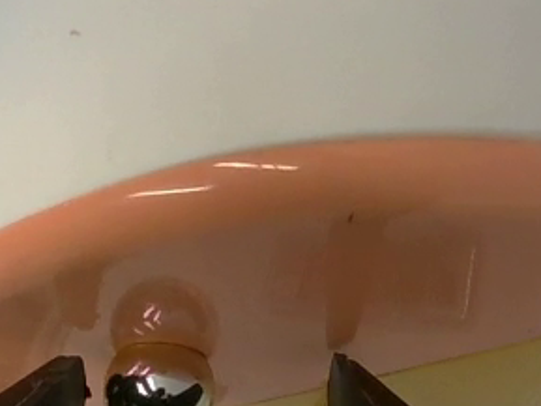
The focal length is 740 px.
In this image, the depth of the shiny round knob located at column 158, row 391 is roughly 5 in.
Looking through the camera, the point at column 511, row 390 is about 7 in away.
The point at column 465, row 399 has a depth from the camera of 7 in.
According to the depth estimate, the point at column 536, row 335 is 5 in from the camera.
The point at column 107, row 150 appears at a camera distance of 4 in.
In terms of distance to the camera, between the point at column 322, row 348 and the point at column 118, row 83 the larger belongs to the point at column 322, row 348.
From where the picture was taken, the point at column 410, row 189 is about 4 in away.
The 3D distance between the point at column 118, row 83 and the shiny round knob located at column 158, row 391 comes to 2 in.
